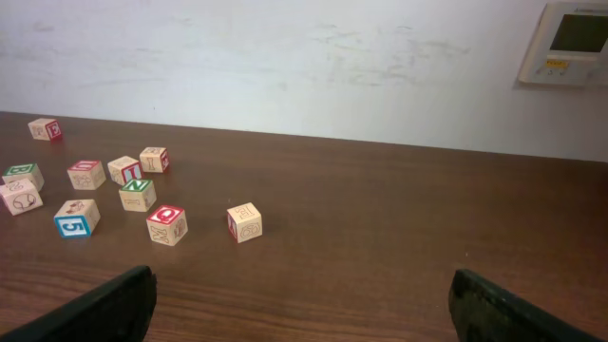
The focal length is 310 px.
The breadth of the pale block at 243,214 is about 37 mm.
